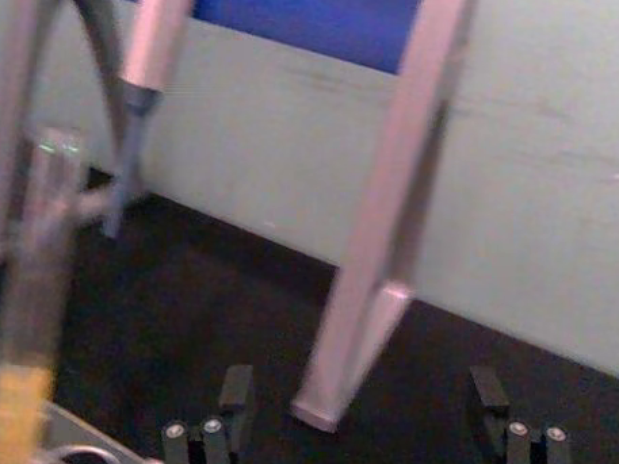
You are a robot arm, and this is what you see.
**Say how much deeper pixel column 249, row 322 sits than pixel column 420, row 72. (Unit: centimetres)**
about 13.4 centimetres

**Depth of pixel column 492, row 18 from the viewer? (Unit: centimetres)**
about 35.8 centimetres

**what is distance of pixel column 259, row 334 to the camera
(Unit: centimetres)**
about 38.7 centimetres

**I want to know how far pixel column 492, row 18 is from pixel column 312, row 388. (Unit: centimetres)**
about 27.5 centimetres

